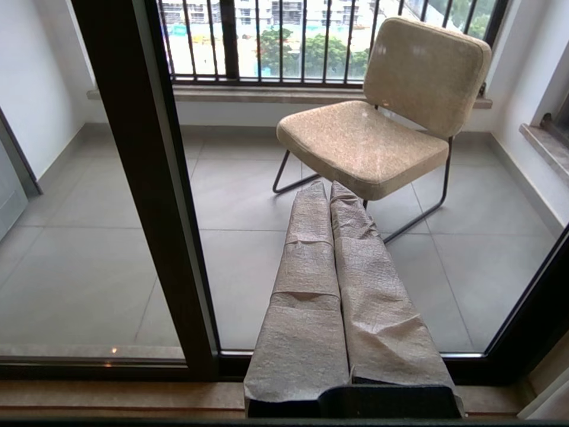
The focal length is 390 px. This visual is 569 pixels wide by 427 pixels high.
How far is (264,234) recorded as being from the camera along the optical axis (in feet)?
5.741

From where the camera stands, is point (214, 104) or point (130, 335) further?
point (214, 104)

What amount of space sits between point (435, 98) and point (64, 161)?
73.98 inches

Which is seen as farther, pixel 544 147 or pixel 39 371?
pixel 544 147

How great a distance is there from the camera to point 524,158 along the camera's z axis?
187.4cm

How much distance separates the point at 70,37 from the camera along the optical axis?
2.012 m

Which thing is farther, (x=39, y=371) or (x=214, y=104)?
(x=214, y=104)

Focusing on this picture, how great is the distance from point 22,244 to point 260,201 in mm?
1061

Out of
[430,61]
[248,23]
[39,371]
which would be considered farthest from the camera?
[248,23]

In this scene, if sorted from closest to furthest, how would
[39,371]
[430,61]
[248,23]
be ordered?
[39,371] < [430,61] < [248,23]

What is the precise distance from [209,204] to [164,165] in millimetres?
1196

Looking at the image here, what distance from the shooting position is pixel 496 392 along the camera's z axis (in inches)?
46.12

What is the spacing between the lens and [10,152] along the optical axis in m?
1.701

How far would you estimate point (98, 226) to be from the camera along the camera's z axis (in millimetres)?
1769

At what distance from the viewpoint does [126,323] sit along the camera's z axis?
4.626 feet

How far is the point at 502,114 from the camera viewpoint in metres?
2.110

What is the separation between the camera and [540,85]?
178.4 cm

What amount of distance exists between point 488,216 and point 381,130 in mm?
655

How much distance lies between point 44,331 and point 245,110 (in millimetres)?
1457

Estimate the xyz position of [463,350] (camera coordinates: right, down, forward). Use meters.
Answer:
(0.621, 0.474, 1.297)

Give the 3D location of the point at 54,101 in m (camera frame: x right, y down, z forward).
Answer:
(-1.189, -0.576, 2.028)

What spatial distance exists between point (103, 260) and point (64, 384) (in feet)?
1.725

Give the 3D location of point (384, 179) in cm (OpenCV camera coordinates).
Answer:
(36.0, -11.6, 137.6)
